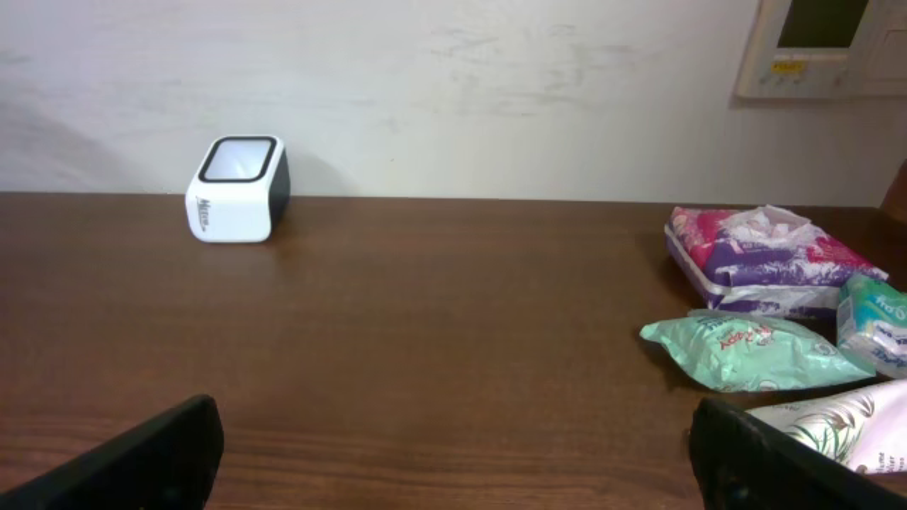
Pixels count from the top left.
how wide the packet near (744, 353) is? approx. 5.2 cm
